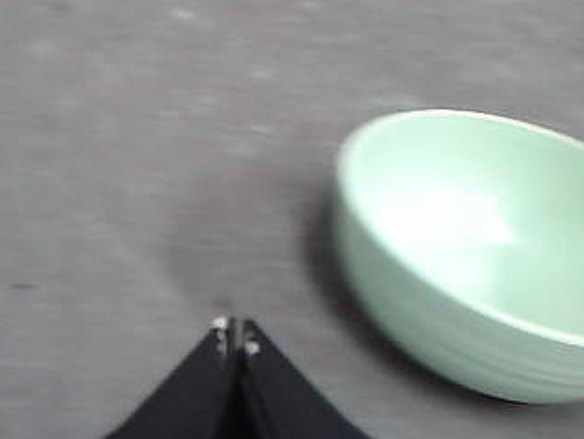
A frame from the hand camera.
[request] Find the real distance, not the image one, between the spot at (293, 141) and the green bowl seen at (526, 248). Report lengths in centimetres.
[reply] 12.8
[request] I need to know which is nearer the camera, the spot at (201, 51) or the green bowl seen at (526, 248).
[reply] green bowl seen at (526, 248)
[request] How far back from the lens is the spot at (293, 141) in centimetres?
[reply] 42.5
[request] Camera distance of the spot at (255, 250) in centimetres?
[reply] 34.6
